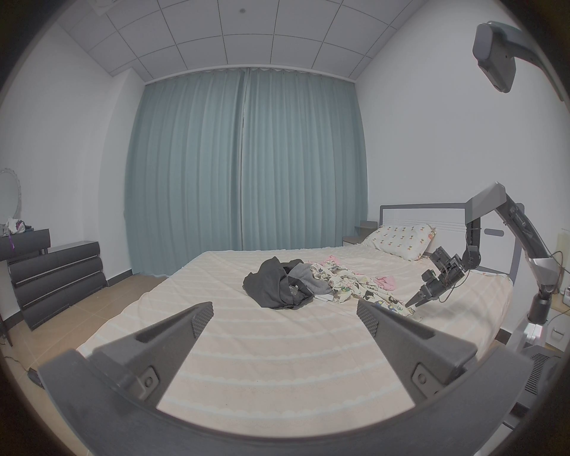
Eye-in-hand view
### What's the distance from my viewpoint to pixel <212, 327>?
Looks like 0.41 meters.

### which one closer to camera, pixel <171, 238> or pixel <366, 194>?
Pixel <171, 238> is closest.

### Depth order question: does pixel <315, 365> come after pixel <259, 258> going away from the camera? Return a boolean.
false

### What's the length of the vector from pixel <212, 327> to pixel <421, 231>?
Around 1.53 meters, point to point.

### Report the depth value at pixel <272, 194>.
Roughly 1.76 meters.

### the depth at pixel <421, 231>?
About 1.01 meters from the camera.

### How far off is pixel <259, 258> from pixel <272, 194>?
About 0.82 meters.

